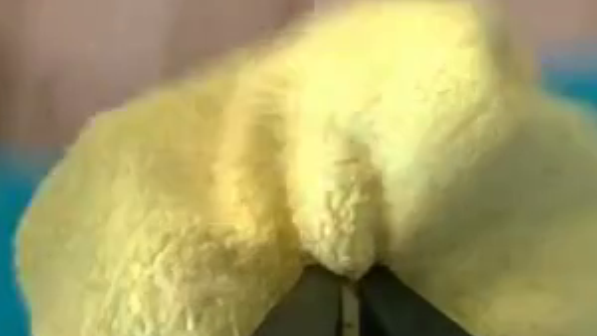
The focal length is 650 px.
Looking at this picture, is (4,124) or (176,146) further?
(4,124)

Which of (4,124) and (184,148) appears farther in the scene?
(4,124)

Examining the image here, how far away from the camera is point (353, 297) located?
93mm

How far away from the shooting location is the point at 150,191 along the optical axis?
4.52 inches

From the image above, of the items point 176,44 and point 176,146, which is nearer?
point 176,146

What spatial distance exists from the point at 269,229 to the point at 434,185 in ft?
0.090

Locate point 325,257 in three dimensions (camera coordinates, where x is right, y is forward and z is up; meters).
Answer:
(0.004, 0.101, -0.014)

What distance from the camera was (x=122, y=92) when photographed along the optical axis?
0.192 meters

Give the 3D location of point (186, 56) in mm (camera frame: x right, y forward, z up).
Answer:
(-34, 193, 33)

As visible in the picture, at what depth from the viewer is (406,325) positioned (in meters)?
0.080

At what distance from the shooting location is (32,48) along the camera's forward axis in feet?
0.654

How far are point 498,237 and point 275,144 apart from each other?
0.042 m

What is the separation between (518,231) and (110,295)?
71 millimetres

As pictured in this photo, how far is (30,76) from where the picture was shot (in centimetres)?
19.7

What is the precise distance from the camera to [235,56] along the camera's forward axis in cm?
19.2

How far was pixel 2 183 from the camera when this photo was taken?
0.611 feet

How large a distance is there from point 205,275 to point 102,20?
4.88 inches

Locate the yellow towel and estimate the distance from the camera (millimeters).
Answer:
(327,166), 105 millimeters
